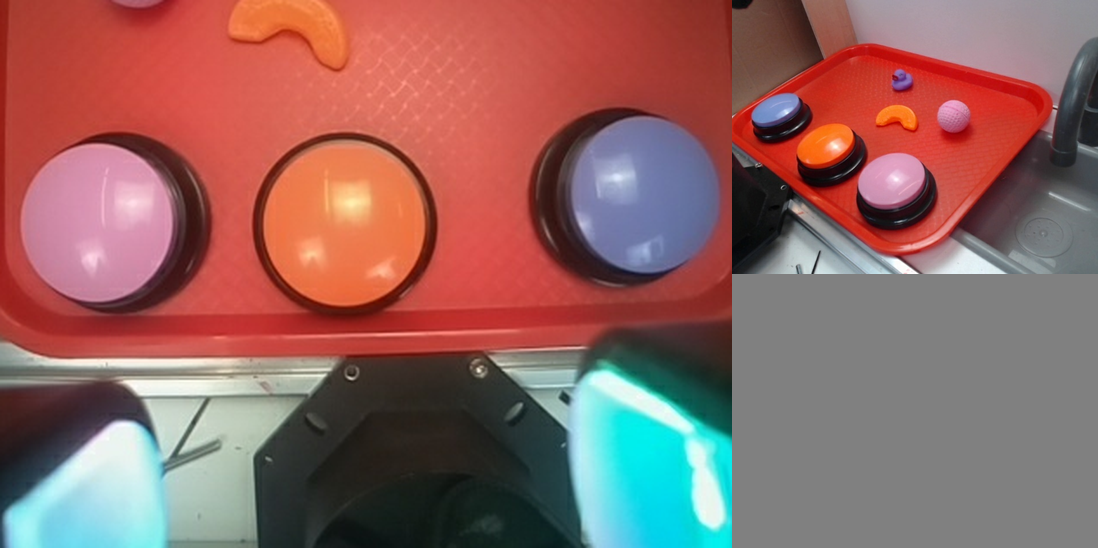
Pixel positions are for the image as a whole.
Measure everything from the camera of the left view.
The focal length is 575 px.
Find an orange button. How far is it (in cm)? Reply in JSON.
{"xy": [348, 221], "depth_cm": 24.5}
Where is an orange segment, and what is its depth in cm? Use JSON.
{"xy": [292, 21], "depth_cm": 27.2}
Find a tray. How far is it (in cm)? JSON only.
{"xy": [368, 330], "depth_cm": 26.9}
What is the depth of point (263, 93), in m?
0.281
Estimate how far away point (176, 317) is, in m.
0.277
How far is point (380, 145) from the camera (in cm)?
27.7
